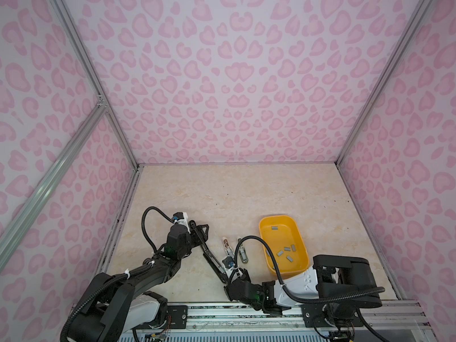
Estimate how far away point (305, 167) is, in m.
1.22
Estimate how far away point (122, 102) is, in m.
0.98
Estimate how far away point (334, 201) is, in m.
1.07
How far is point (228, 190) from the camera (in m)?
1.11
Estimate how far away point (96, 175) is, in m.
0.93
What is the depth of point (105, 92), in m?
0.93
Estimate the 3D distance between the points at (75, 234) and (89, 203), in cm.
13.3
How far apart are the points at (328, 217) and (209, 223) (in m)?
0.56
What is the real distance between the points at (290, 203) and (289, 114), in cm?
43.3
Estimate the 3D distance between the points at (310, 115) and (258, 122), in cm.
25.5
